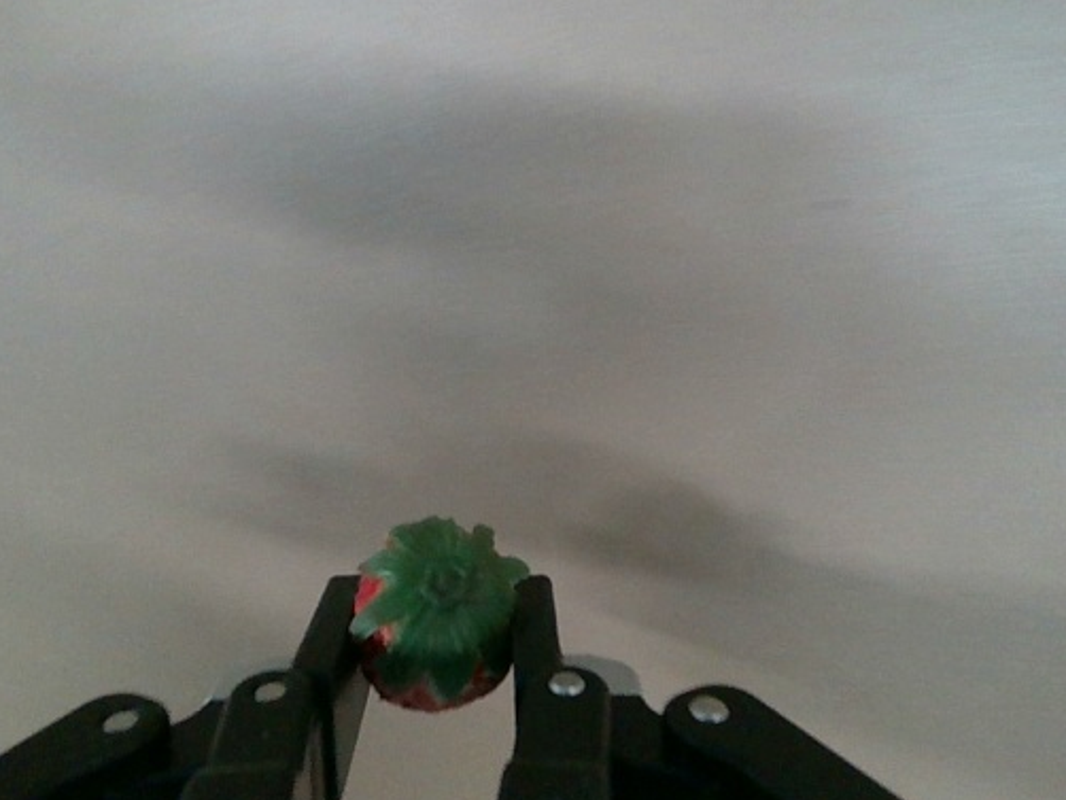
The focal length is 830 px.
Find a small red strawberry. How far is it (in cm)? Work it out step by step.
Pixel: (434, 595)
Edge pixels: (419, 709), (452, 523)
Apparent size = sqrt((452 - 419)**2 + (709 - 523)**2) = 189 px
Actual size ~ 3.0 cm
Distance from the camera = focal length * actual size / apparent size = 830 * 3.0 / 189 = 13.2 cm
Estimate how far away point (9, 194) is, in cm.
23.8
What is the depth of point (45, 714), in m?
0.279
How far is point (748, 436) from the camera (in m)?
0.182
